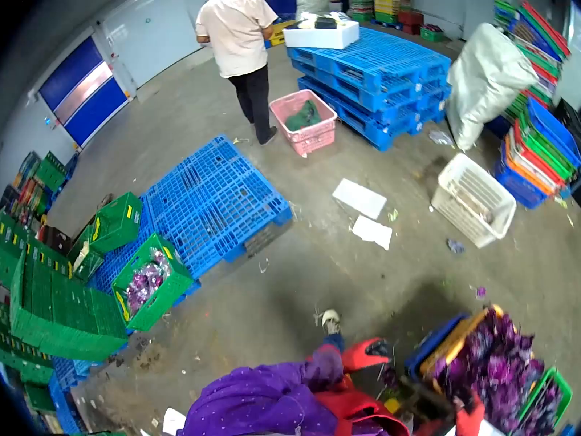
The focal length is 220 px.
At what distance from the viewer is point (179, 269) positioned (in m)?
1.208

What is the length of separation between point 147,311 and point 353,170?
170.1 centimetres

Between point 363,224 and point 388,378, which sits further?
point 363,224

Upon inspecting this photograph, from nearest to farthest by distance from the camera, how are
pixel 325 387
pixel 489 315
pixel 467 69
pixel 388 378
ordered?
pixel 325 387 < pixel 489 315 < pixel 388 378 < pixel 467 69

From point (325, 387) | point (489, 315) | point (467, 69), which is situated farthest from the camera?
point (467, 69)

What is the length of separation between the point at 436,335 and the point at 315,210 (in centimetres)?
108.9

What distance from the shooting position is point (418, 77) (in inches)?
43.55

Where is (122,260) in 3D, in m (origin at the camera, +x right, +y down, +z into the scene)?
(-1.346, 0.331, 1.383)

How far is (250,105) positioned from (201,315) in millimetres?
1604

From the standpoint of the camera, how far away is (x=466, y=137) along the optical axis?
4.329 feet

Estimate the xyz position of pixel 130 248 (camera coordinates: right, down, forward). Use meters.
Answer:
(-1.291, 0.238, 1.444)

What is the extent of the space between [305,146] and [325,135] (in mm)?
179

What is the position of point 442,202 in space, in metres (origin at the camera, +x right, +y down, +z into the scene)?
(0.961, -0.104, 1.184)

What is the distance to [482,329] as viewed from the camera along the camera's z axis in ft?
1.646

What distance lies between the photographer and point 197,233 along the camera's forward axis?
4.697 feet

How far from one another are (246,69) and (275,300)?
147.8cm

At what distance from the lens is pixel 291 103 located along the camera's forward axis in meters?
1.771

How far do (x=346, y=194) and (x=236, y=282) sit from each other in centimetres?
92.4

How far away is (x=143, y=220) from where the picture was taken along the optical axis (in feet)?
5.028

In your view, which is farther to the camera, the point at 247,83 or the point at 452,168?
the point at 247,83

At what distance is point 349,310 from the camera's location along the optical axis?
115.1cm

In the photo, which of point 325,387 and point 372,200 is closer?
point 325,387

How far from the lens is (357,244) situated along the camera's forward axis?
1328 millimetres
